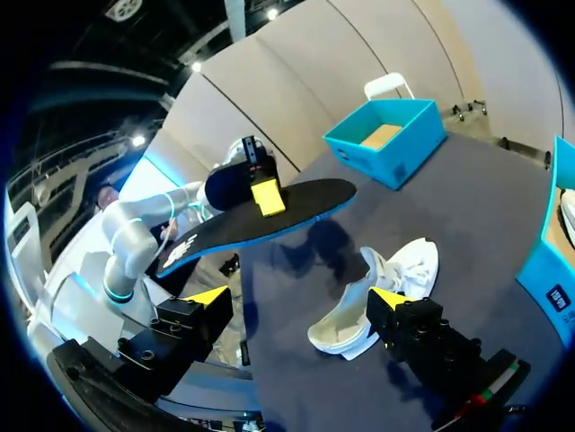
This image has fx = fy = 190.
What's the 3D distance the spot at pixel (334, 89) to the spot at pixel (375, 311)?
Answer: Roughly 200.4 cm.
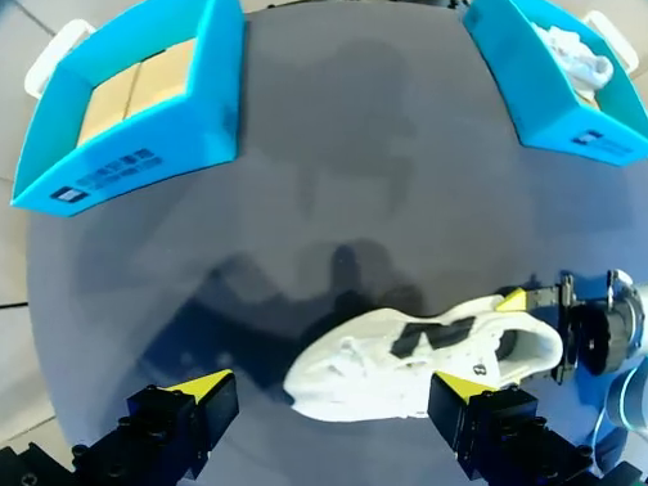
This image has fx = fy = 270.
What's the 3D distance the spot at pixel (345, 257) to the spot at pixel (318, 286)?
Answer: Roughly 4.4 cm.
